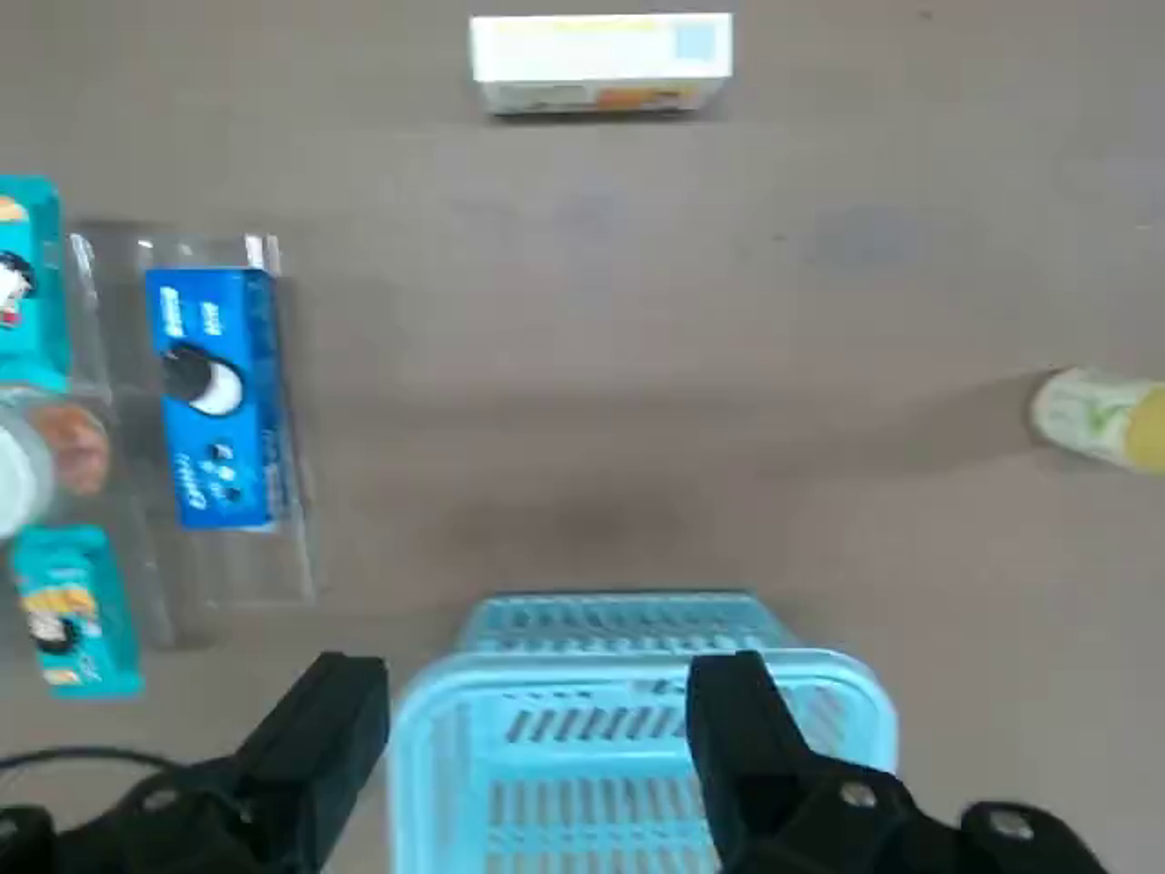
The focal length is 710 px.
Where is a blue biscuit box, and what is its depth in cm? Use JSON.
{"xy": [212, 314], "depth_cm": 45.4}
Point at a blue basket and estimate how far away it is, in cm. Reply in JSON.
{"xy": [539, 760], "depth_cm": 63.1}
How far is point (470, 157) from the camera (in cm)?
52.0
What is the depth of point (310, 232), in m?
0.525
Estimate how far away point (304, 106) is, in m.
0.505
